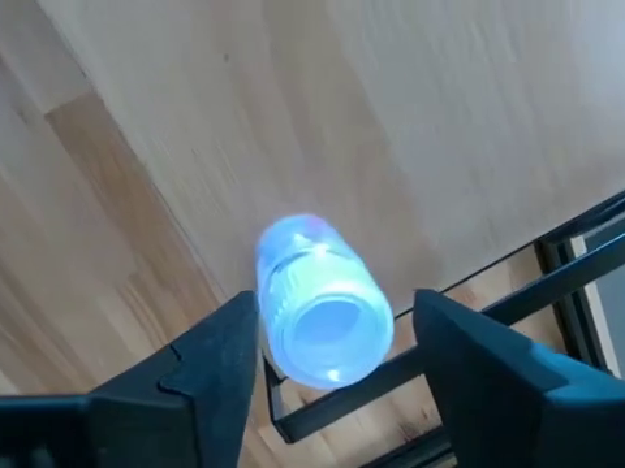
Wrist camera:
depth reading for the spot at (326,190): 15.8 cm
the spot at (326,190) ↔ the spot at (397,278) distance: 4.8 cm
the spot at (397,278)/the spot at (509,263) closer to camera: the spot at (397,278)
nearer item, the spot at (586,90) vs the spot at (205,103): the spot at (205,103)
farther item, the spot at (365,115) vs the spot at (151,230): the spot at (151,230)
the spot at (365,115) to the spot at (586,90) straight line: 8.9 cm
